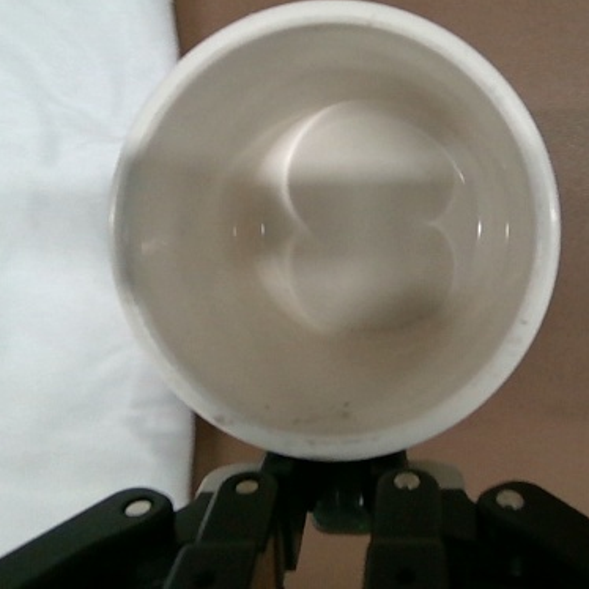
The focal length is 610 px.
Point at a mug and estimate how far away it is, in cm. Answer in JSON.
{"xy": [329, 227], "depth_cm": 19.8}
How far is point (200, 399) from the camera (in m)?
0.129
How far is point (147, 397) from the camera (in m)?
0.261
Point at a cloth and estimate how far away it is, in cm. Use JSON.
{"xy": [2, 194], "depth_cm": 26.5}
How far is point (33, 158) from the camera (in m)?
0.262
